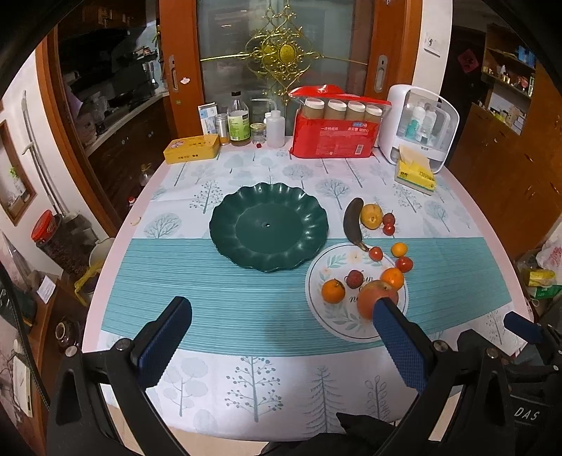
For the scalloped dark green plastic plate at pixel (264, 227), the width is 24.0 cm.
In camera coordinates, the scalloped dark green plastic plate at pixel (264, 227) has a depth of 45.0 cm.
